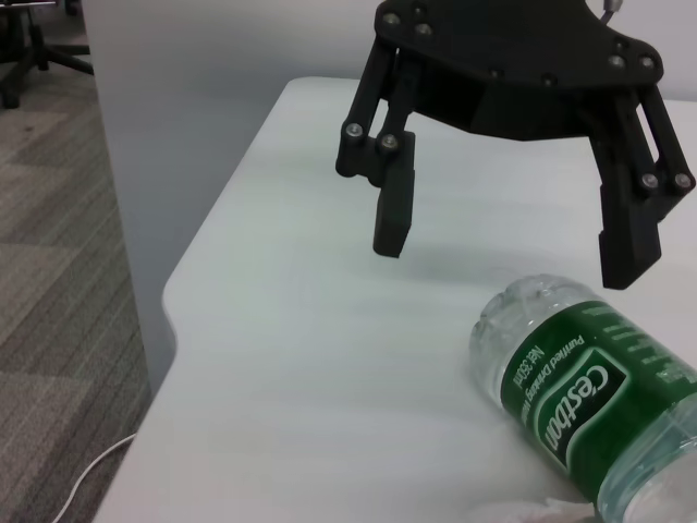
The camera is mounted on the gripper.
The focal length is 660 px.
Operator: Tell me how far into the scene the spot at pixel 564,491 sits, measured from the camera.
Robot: That's 253mm.
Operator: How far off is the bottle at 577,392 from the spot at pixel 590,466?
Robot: Roughly 24mm in a straight line.
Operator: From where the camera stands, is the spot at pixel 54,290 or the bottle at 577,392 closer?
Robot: The closer one is the bottle at 577,392.
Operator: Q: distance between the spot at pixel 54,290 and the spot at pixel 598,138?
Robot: approx 1618mm
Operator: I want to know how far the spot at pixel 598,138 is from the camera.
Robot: 228mm or so.
